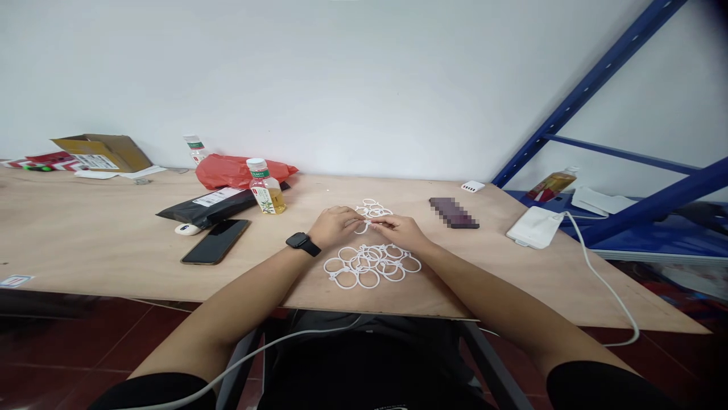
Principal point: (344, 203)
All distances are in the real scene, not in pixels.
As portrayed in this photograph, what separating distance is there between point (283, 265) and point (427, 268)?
28.9 cm

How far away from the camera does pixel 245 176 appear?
0.538m

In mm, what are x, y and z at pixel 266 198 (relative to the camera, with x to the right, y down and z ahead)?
(-202, -17, 458)

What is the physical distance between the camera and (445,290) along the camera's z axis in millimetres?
328

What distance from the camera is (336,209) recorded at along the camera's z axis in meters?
0.387

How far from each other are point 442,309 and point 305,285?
24.6cm

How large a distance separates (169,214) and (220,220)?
12.6 centimetres

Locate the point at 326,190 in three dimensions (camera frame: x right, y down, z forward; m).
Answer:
(-0.065, -0.060, 0.633)

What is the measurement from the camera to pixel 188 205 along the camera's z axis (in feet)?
1.653

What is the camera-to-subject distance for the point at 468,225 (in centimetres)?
48.5

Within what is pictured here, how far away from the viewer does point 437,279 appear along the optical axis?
0.348m

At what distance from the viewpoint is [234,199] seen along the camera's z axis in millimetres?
508

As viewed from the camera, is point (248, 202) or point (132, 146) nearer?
point (248, 202)

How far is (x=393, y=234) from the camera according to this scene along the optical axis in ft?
1.178

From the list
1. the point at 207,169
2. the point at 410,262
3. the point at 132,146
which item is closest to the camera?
the point at 410,262

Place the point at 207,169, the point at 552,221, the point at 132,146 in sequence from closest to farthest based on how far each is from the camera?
the point at 552,221, the point at 207,169, the point at 132,146

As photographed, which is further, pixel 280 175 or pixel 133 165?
pixel 133 165

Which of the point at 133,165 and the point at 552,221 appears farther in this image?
the point at 133,165

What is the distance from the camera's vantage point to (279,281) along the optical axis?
28.7 centimetres

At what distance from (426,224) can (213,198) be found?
631 mm

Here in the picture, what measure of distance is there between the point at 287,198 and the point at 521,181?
1.023 metres

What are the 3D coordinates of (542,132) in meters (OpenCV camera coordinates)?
(0.656, -0.311, 0.584)

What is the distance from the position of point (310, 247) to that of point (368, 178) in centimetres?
51.1
